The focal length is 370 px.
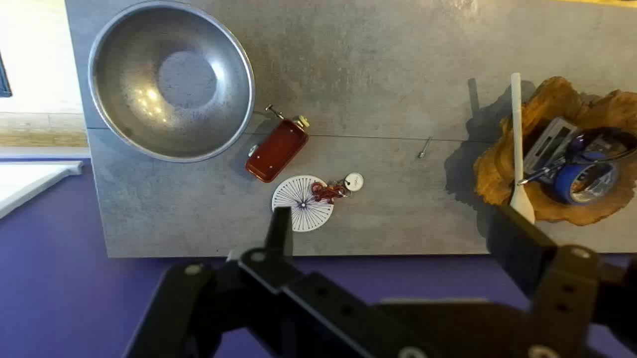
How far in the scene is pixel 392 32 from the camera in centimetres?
53.6

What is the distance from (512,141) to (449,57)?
15.7 cm

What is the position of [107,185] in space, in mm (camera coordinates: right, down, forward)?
(-335, 7, 574)

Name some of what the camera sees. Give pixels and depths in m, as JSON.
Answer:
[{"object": "round silvery steel bowl", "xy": [173, 82], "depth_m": 0.528}]

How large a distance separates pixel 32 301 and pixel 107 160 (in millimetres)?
244

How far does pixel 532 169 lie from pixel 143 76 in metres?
0.560

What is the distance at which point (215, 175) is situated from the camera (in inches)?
23.00

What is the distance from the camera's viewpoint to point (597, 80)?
59.7 cm

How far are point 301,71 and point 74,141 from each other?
4.337 ft

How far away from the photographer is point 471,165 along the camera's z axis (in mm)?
631

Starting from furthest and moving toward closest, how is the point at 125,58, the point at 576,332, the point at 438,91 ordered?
the point at 438,91 → the point at 125,58 → the point at 576,332

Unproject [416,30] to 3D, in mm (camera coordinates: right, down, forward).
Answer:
(141, -224, 539)

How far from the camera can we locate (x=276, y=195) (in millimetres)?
602

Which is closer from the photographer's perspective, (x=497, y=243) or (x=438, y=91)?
(x=497, y=243)

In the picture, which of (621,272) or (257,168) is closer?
(621,272)

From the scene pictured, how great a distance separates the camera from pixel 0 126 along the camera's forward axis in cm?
140.8

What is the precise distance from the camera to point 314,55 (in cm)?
53.6

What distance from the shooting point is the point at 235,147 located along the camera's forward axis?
572 mm
